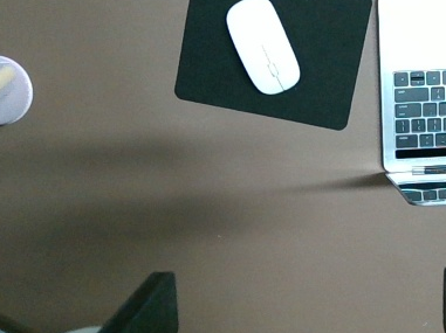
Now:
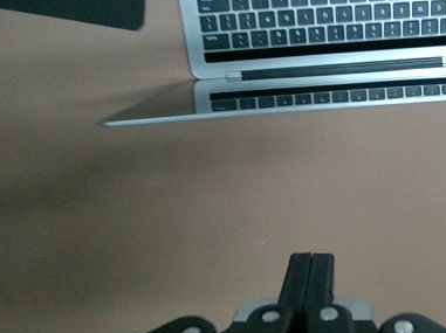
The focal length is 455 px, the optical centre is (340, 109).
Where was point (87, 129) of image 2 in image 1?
[286, 212]
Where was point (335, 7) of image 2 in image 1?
out of view
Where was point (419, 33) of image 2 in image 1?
out of view
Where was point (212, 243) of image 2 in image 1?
[378, 324]
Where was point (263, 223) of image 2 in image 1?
[427, 306]
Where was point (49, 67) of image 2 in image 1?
[265, 158]
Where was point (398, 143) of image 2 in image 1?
out of view
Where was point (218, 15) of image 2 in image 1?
[411, 120]
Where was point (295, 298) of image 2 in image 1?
on the gripper
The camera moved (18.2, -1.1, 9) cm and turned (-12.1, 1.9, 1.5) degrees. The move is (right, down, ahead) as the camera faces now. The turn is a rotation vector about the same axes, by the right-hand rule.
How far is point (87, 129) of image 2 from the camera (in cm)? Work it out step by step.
Same point in image 1: (286, 212)
Lens distortion: small
Corrected for the turn = (286, 212) rotated by (12.1, -1.9, -1.5) degrees = (274, 116)
Disparity in x = 274 - 87 = 187 px
Pixels from centre = 274 - 340 = -66 px
Depth = (focal length · move right - pixels from centre · move ahead) / disparity = (455 · 18.2 - (-66) · 9) / 187 = (8281 - (-594)) / 187 = 8875 / 187 = 47.5 cm
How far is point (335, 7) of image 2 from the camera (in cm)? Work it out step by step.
Same point in image 1: out of view, so can't triangulate
Depth by eye ≈ 44.2 cm
